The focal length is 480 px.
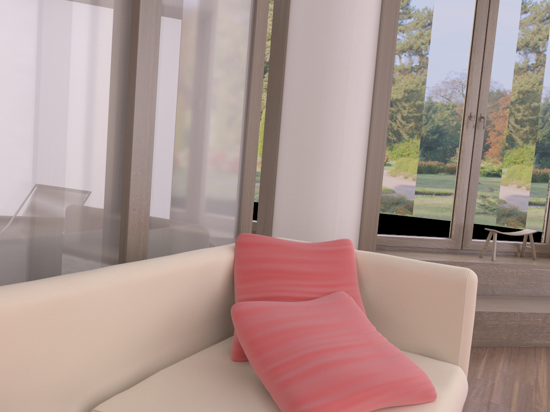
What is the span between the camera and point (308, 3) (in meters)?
3.29

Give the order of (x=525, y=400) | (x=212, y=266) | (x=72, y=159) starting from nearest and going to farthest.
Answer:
(x=72, y=159)
(x=212, y=266)
(x=525, y=400)

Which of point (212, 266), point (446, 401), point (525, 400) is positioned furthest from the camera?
point (525, 400)

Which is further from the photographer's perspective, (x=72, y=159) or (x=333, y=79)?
(x=333, y=79)

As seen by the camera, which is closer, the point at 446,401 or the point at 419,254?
the point at 446,401

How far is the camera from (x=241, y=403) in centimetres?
126

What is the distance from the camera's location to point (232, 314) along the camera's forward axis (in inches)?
56.6

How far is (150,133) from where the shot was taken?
5.42ft

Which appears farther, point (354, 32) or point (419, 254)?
point (419, 254)

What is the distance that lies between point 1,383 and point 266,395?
65 cm

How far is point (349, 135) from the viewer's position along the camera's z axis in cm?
320

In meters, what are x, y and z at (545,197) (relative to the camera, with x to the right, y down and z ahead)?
(2.25, -0.07, 3.96)

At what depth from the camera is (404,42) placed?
359 centimetres

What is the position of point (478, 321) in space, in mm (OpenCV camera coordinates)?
(1315, 747, 3072)

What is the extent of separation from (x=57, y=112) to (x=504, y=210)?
3556 mm

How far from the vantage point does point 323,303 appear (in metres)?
1.57

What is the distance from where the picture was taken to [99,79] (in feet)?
4.98

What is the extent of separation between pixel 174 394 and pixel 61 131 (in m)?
0.83

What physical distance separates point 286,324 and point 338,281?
0.38 meters

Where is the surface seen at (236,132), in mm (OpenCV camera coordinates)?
(-174, -328, 2128)

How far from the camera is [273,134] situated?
3432 millimetres

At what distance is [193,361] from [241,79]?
1231 millimetres

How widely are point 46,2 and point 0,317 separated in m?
0.88
